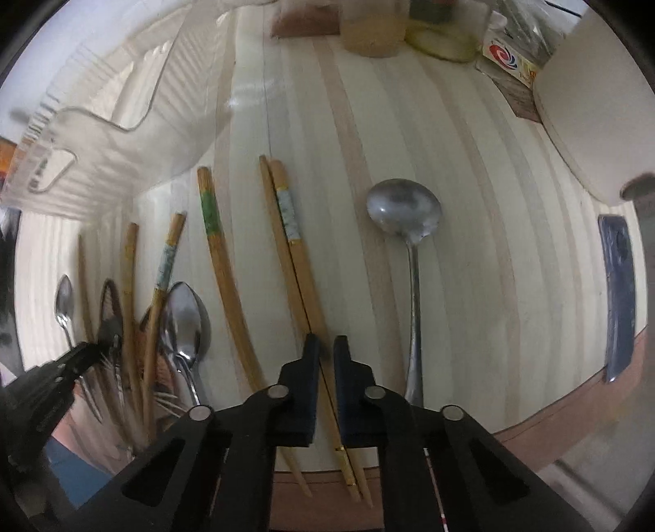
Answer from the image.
[INFO] farther from lens, the point at (343, 351) or the point at (248, 440): the point at (343, 351)
[INFO] the point at (179, 366) camera depth: 0.141 m
[INFO] real distance the point at (179, 366) to the point at (152, 243): 0.088 m
[INFO] distance camera to the point at (279, 232): 0.140 m
[INFO] the point at (226, 395) depth value: 0.138 m
